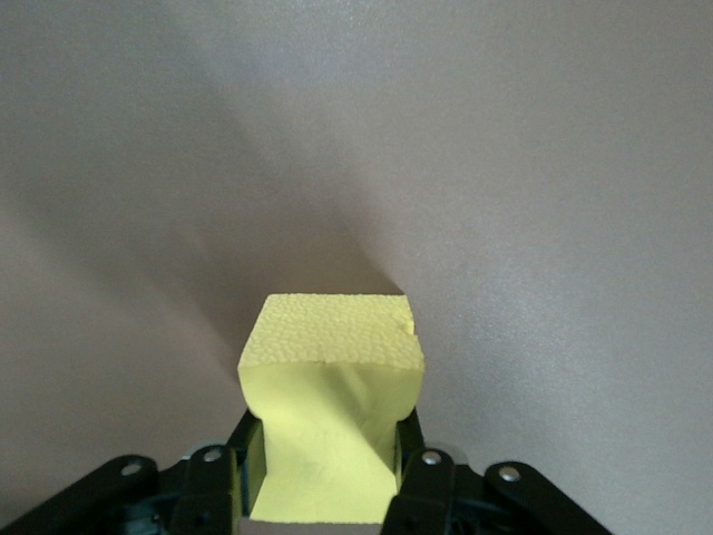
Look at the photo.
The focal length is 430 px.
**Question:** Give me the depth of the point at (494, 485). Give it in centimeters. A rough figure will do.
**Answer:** About 10 centimeters

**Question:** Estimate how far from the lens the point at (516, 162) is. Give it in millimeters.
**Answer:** About 170 millimeters

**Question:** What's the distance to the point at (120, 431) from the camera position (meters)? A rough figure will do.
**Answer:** About 0.21 meters

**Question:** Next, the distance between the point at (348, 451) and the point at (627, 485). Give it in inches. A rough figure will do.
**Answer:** About 7 inches

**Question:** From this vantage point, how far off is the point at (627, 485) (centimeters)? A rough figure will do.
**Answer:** About 22 centimeters

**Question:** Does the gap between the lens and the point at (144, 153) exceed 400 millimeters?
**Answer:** No

